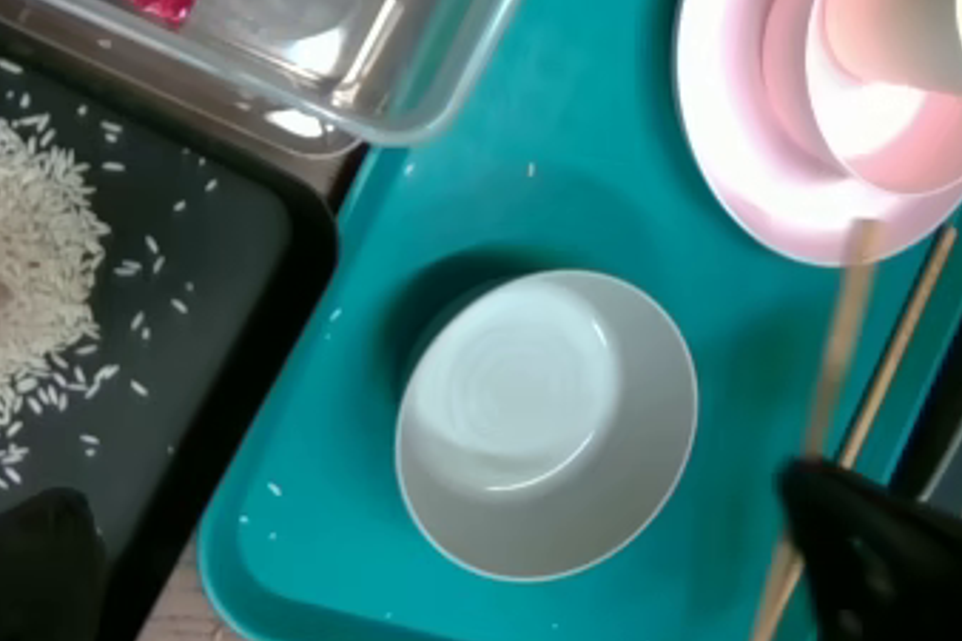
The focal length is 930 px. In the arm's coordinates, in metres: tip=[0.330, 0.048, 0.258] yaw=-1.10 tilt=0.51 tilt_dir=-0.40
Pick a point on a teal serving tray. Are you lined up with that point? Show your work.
Teal serving tray: pixel (485, 240)
Going straight down, the gripper lands at: (259, 213)
Offset right in the image ≈ 0.087 m
Offset up in the image ≈ -0.014 m
Image right, in the arm's axes = (cos(yaw), sin(yaw)) = (cos(-1.10), sin(-1.10)) = (0.454, -0.891)
Image up, in the arm's axes = (-sin(yaw), cos(yaw)) = (0.891, 0.454)
Move = offset right × image right + offset up × image up = 0.087 × (0.454, -0.891) + (-0.014) × (0.891, 0.454) = (0.027, -0.084) m
Target = tip + move = (0.330, 0.048) + (0.027, -0.084) = (0.357, -0.036) m
Length of the move = √(0.027² + (-0.084)²) = 0.088 m
Lined up (within 0.02 m)? 0.088 ≥ 0.02, so no
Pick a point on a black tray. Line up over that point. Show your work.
Black tray: pixel (249, 254)
Going straight down, the gripper lands at: (259, 213)
Offset right in the image ≈ -0.004 m
Offset up in the image ≈ -0.015 m
Image right, in the arm's axes = (cos(yaw), sin(yaw)) = (cos(-1.10), sin(-1.10)) = (0.454, -0.891)
Image up, in the arm's axes = (-sin(yaw), cos(yaw)) = (0.891, 0.454)
Move = offset right × image right + offset up × image up = -0.004 × (0.454, -0.891) + (-0.015) × (0.891, 0.454) = (-0.015, -0.003) m
Target = tip + move = (0.330, 0.048) + (-0.015, -0.003) = (0.315, 0.045) m
Length of the move = √((-0.015)² + (-0.003)²) = 0.015 m
Lined up before the move (within 0.02 m)? 0.015 < 0.02, so yes
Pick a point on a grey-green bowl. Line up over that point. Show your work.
Grey-green bowl: pixel (545, 423)
Going straight down, the gripper lands at: (259, 213)
Offset right in the image ≈ 0.113 m
Offset up in the image ≈ -0.093 m
Image right, in the arm's axes = (cos(yaw), sin(yaw)) = (cos(-1.10), sin(-1.10)) = (0.454, -0.891)
Image up, in the arm's axes = (-sin(yaw), cos(yaw)) = (0.891, 0.454)
Move = offset right × image right + offset up × image up = 0.113 × (0.454, -0.891) + (-0.093) × (0.891, 0.454) = (-0.032, -0.143) m
Target = tip + move = (0.330, 0.048) + (-0.032, -0.143) = (0.298, -0.095) m
Length of the move = √((-0.032)² + (-0.143)²) = 0.147 m
Lined up before the move (within 0.02 m)? 0.147 ≥ 0.02, so no
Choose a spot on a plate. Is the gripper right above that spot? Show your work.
Plate: pixel (730, 126)
Going straight down, the gripper lands at: (259, 213)
Offset right in the image ≈ 0.191 m
Offset up in the image ≈ 0.032 m
Image right, in the arm's axes = (cos(yaw), sin(yaw)) = (cos(-1.10), sin(-1.10)) = (0.454, -0.891)
Image up, in the arm's axes = (-sin(yaw), cos(yaw)) = (0.891, 0.454)
Move = offset right × image right + offset up × image up = 0.191 × (0.454, -0.891) + 0.032 × (0.891, 0.454) = (0.115, -0.156) m
Target = tip + move = (0.330, 0.048) + (0.115, -0.156) = (0.445, -0.108) m
Length of the move = √(0.115² + (-0.156)²) = 0.194 m
Lined up (within 0.02 m)? 0.194 ≥ 0.02, so no
